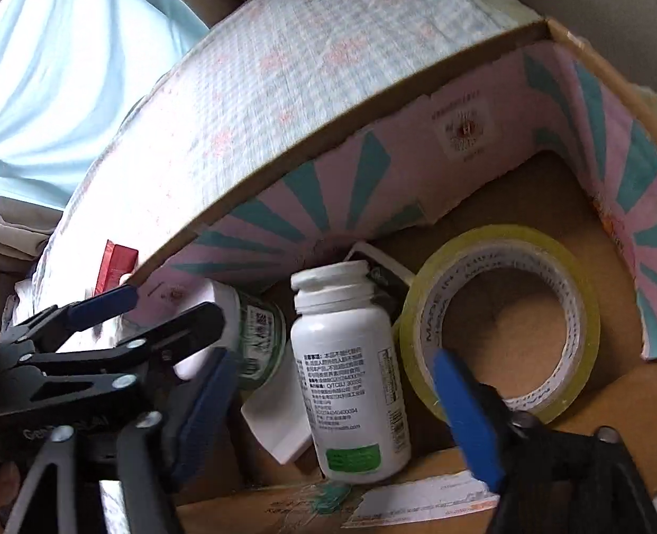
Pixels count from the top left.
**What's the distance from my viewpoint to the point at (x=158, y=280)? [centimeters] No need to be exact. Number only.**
21

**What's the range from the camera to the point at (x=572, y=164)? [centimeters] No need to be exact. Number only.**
14

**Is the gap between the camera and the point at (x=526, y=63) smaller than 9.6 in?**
Yes

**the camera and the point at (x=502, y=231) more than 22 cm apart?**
No

